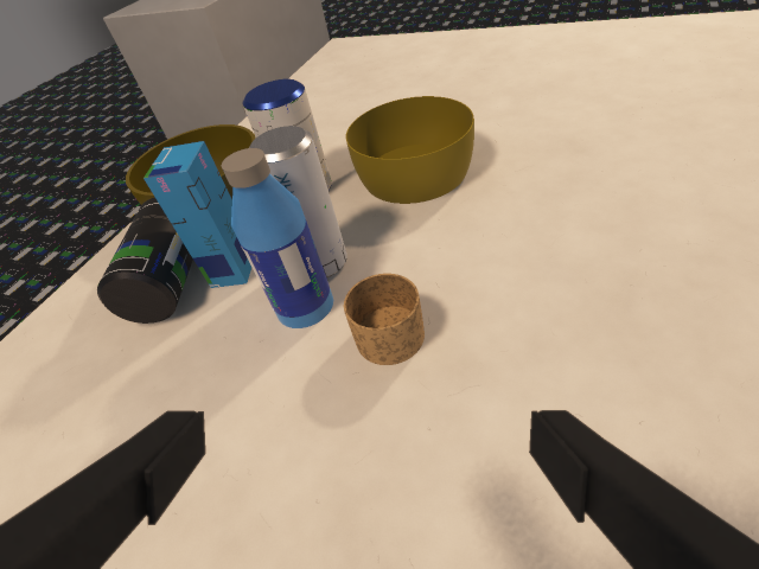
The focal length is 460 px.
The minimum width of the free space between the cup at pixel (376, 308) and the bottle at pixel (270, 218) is 3.5 centimeters.
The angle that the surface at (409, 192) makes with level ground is 76°.
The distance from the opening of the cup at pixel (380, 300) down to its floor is 3.7 centimeters.
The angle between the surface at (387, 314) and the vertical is 90°.
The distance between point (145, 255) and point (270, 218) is 15.8 centimeters.
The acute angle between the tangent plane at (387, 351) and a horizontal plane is 89°.
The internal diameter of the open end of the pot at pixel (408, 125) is 13.7 centimeters.
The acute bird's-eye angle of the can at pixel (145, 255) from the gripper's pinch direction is 87°.
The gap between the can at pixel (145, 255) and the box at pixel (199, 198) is 1.5 centimeters.
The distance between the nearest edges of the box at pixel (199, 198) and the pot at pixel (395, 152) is 13.5 centimeters.
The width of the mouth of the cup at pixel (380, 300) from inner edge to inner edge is 5.4 centimeters.
